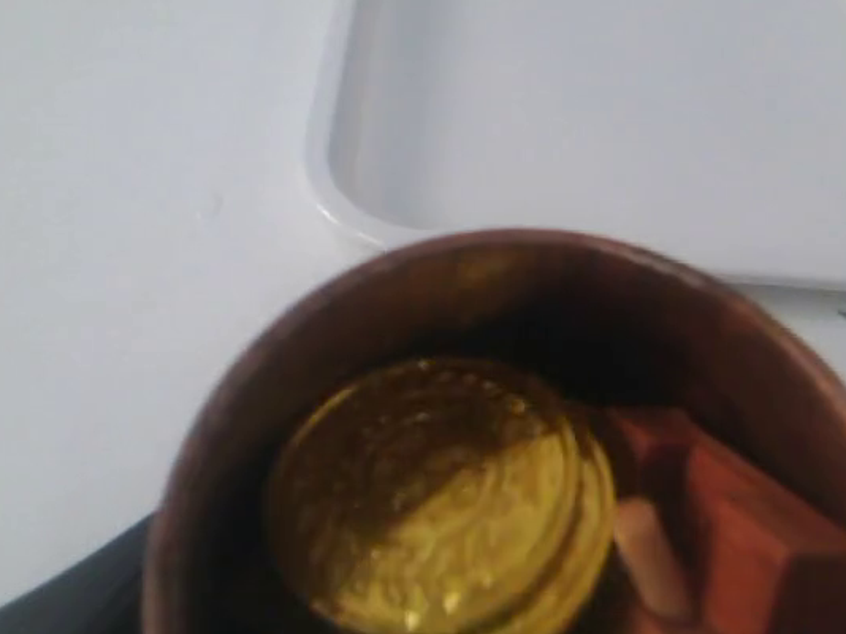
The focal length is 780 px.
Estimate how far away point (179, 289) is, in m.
0.17
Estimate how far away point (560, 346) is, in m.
0.10
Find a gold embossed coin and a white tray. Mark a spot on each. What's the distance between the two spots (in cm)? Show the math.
Gold embossed coin: pixel (420, 509), depth ≈ 8.1 cm
White tray: pixel (765, 121), depth ≈ 22.3 cm
Offset across the image ≈ 11.4 cm
Depth offset = 22.3 − 8.1 = 14.2 cm
Straight-line distance = √(offset across the image² + depth offset²) = √(11.4² + 14.2²) = 18.2 cm
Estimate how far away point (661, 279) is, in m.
0.09
